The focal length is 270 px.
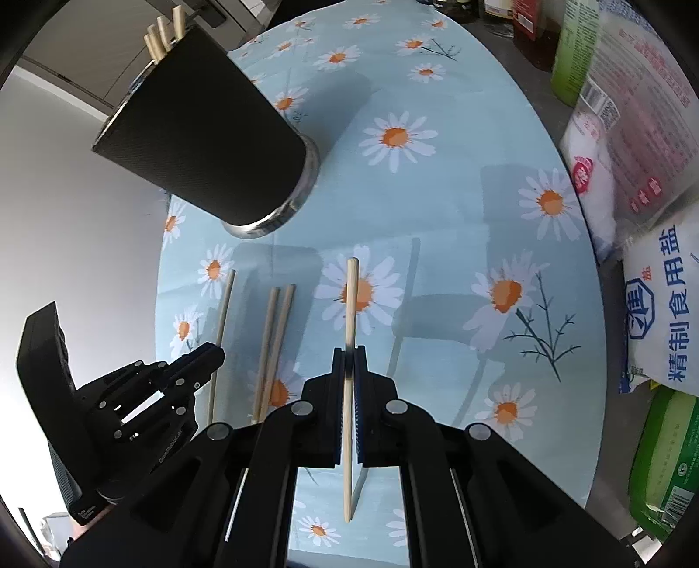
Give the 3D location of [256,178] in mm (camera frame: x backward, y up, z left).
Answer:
(-178, 82, 66)

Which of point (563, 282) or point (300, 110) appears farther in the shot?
point (300, 110)

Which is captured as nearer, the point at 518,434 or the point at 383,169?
the point at 518,434

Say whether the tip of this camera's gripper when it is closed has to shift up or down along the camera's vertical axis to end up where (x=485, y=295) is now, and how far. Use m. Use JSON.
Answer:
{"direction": "up", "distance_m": 0.033}

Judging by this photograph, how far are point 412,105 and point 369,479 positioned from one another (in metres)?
0.308

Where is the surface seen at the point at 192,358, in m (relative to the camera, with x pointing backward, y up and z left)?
(-0.178, -0.053, 0.119)

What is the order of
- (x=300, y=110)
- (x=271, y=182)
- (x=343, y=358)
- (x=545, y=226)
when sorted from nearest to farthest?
1. (x=343, y=358)
2. (x=545, y=226)
3. (x=271, y=182)
4. (x=300, y=110)

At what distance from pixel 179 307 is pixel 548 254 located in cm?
34.1

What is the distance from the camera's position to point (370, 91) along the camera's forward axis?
0.218 metres

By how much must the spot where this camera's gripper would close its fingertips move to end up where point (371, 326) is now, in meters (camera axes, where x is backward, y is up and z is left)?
(-0.048, 0.012, -0.015)

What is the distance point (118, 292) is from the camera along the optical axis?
964 millimetres

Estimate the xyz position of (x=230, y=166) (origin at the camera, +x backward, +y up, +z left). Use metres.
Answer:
(-0.156, 0.083, 0.079)

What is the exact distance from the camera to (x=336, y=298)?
19.0 cm

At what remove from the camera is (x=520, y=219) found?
0.494 feet

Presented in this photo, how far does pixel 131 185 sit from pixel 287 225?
1.484 m

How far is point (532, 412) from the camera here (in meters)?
0.127

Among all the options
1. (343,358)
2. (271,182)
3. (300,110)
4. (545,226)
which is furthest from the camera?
(300,110)

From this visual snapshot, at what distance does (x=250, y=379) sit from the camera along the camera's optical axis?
205 millimetres

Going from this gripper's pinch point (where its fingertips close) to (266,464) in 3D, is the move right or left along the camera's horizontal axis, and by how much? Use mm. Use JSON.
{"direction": "left", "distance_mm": 21}

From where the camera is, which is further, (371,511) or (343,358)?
(371,511)

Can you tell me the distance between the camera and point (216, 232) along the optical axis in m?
0.253

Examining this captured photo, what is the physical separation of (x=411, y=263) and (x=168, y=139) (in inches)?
6.84

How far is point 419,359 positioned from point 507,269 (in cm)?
8.2

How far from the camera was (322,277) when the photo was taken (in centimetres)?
19.7

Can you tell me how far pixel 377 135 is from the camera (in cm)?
20.4

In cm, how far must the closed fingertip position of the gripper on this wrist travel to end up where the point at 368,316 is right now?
5.6

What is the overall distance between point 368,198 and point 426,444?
0.570 ft
